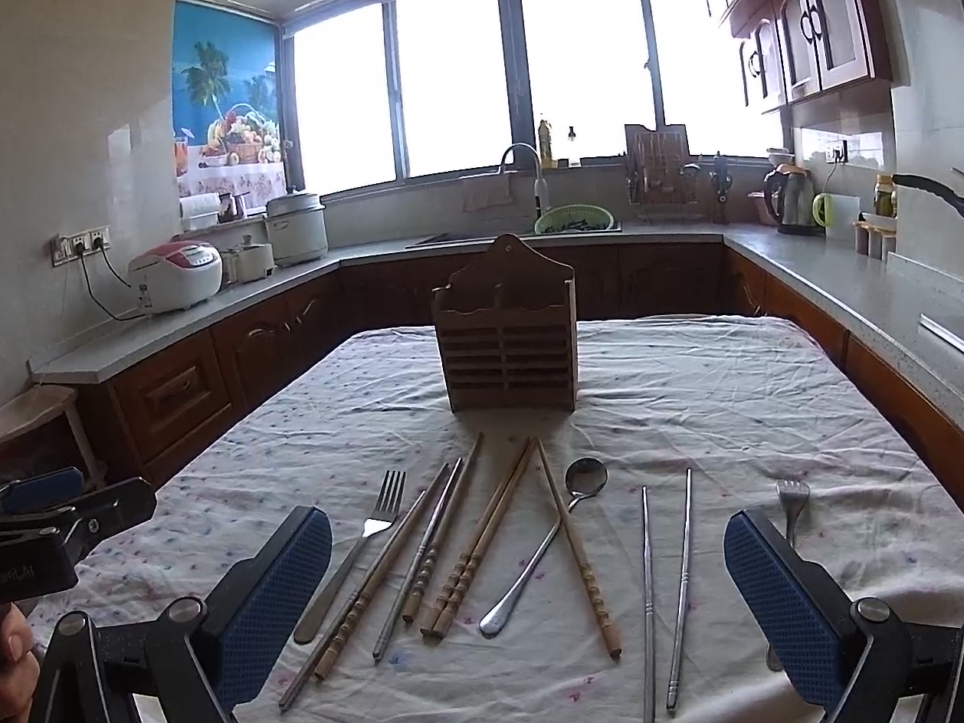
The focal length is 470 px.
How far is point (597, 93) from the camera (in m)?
1.984
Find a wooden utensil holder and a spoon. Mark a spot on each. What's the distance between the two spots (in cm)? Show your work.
Wooden utensil holder: at (505, 315), depth: about 48.4 cm
Spoon: at (585, 474), depth: about 38.4 cm
Difference across the image: about 16.0 cm
Depth difference = 48.4 - 38.4 = 10.0 cm
Total distance = sqrt(difference across the image^2 + depth difference^2) = sqrt(16.0^2 + 10.0^2) = 18.9 cm
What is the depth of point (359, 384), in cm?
63.7
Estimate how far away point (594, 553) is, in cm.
31.0
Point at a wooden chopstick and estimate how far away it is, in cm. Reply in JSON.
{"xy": [607, 626], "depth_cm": 24.4}
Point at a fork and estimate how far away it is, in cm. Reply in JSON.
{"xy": [394, 481], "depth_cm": 40.9}
